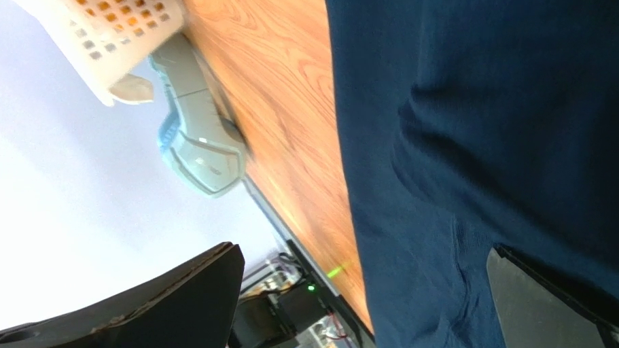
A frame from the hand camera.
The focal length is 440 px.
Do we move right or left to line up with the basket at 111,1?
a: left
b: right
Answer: a
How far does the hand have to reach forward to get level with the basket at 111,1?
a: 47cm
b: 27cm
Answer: b
